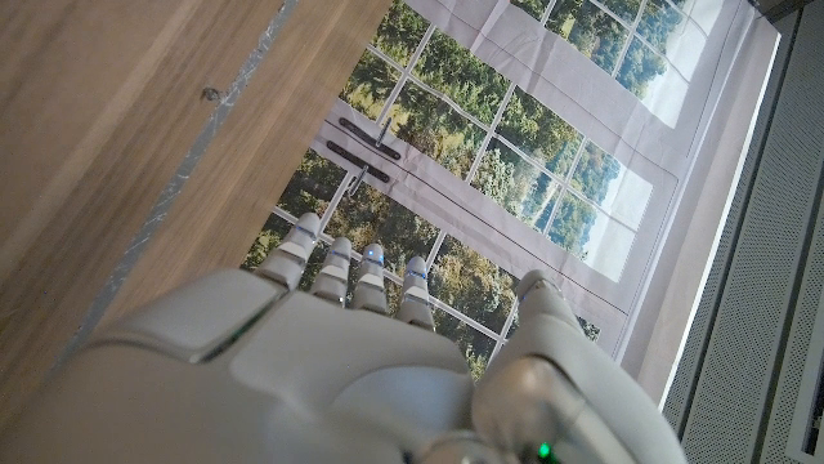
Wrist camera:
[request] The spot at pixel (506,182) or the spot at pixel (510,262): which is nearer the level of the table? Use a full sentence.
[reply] The one that's lower is the spot at pixel (506,182).
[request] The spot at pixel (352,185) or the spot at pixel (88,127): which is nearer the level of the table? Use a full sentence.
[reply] The one that's lower is the spot at pixel (88,127).
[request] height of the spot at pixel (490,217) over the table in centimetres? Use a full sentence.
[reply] Relative to the table, the height of the spot at pixel (490,217) is 35.1 centimetres.
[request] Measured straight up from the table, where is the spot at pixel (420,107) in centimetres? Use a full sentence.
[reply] Measured up from the table, the spot at pixel (420,107) is at 13.4 centimetres.
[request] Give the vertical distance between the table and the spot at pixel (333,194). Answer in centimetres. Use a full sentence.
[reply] The spot at pixel (333,194) is 7.1 centimetres above the table.
